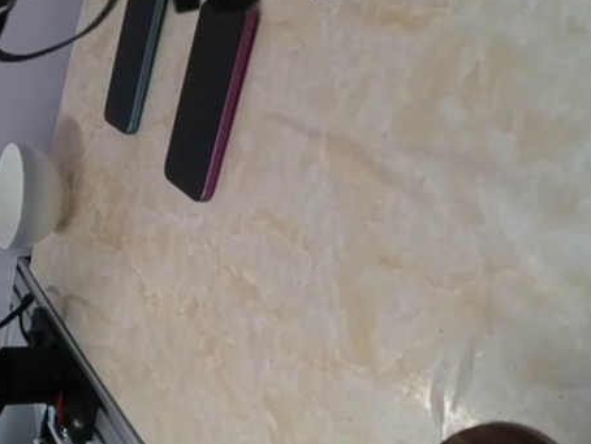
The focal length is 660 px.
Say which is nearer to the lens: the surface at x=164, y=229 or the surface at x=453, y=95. The surface at x=453, y=95.
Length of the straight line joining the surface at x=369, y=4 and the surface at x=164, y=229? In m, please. About 0.261 m.
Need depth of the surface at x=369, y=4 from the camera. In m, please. About 0.370 m.
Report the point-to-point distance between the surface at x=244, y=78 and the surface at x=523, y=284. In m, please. About 0.257 m.
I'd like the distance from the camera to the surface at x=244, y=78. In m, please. About 0.461 m.
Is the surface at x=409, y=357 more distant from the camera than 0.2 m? Yes.
